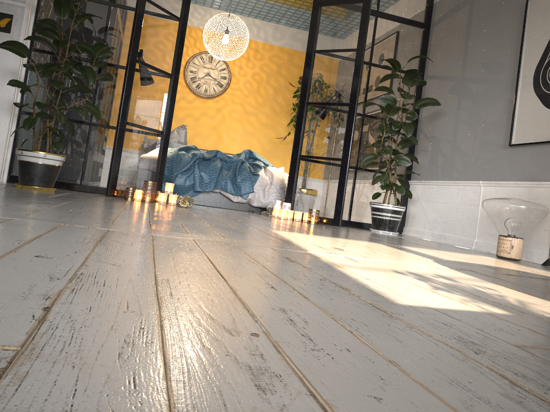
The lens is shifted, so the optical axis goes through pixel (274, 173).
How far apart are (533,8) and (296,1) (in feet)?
11.6

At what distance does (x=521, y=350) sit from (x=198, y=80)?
687cm

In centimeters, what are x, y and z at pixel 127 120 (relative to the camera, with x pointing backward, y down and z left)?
(-413, -46, 128)

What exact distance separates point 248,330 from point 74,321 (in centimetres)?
25

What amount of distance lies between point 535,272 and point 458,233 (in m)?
1.81

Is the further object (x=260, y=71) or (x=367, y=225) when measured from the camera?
(x=260, y=71)

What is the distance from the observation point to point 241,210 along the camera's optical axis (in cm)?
529

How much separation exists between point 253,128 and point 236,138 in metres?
0.32

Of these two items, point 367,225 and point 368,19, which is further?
point 367,225

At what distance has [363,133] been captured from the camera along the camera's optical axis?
5147 mm

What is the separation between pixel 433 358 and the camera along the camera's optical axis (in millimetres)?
717

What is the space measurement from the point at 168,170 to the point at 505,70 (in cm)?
333

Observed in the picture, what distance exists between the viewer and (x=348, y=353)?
2.23 ft

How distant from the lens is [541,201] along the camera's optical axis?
11.5 feet

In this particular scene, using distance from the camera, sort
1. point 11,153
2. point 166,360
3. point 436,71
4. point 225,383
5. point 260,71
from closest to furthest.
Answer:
point 225,383 < point 166,360 < point 11,153 < point 436,71 < point 260,71

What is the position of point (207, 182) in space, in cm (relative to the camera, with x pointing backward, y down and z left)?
(-506, 9, 72)

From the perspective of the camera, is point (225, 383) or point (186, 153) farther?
point (186, 153)

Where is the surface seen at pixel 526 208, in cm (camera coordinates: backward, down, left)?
(-320, 24, -170)

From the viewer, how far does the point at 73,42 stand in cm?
438

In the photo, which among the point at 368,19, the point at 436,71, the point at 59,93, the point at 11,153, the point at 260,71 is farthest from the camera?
the point at 260,71

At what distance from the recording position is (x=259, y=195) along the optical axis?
5.18m

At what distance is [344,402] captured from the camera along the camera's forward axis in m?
0.51

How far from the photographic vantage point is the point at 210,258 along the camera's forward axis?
1404mm
